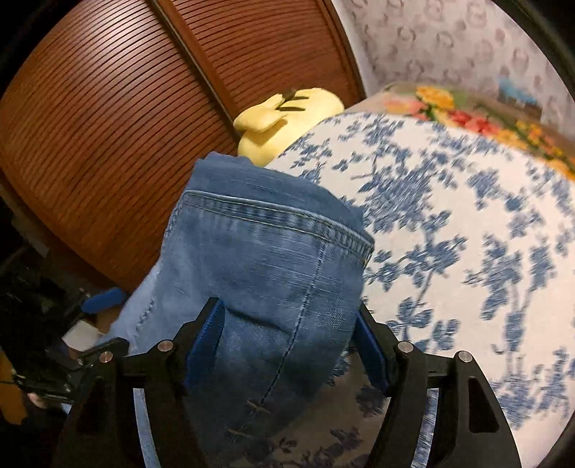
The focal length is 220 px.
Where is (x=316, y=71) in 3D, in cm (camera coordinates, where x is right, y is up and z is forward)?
(12.3, 72.5, 74.7)

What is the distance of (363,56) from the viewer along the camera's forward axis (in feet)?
4.344

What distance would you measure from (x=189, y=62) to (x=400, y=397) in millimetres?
796

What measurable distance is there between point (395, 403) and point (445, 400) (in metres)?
0.026

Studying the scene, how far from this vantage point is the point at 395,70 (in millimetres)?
1239

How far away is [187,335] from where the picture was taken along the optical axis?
80 millimetres

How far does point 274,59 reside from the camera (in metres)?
0.616

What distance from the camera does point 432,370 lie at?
0.201 feet

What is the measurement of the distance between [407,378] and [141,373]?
0.090m

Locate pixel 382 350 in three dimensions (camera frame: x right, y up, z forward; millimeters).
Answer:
(36, -40, 74)

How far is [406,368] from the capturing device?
0.061 meters

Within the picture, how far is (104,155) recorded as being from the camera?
439mm

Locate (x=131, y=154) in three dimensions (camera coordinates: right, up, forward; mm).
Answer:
(-445, 255, 497)

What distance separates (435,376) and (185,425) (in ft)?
0.270

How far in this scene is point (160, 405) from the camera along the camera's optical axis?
4.4cm

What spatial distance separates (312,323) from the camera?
0.323ft
